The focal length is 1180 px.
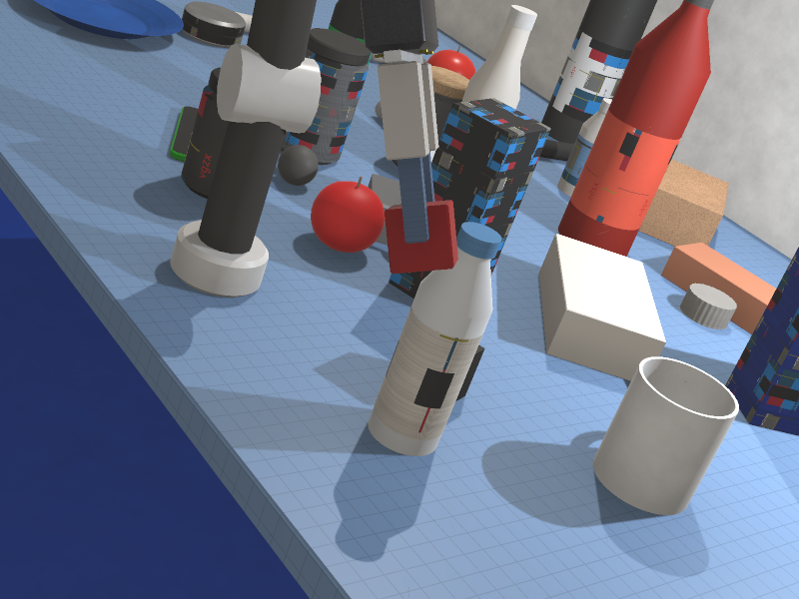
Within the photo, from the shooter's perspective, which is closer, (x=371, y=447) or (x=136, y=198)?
(x=371, y=447)

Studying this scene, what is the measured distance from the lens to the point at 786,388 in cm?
109.0

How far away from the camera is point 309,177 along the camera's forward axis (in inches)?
48.81

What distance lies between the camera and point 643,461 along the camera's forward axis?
900 mm

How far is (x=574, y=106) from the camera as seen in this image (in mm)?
1698

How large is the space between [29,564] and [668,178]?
1.204 metres

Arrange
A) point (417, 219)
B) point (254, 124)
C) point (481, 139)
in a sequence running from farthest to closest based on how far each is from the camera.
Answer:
point (481, 139)
point (254, 124)
point (417, 219)

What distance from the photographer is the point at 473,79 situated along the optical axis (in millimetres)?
1303

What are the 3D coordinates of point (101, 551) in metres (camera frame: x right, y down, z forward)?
(-0.512, 0.433, 2.025)

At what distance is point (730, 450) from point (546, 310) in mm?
223

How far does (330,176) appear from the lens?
1.313 meters

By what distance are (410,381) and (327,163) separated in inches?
21.04

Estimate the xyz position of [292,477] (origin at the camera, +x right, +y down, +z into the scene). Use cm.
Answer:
(-7.3, 12.2, 80.5)

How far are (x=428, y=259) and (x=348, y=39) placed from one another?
700mm

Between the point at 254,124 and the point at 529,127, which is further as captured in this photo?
the point at 529,127

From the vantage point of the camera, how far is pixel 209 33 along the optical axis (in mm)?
1576

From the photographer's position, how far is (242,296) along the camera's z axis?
39.51 inches

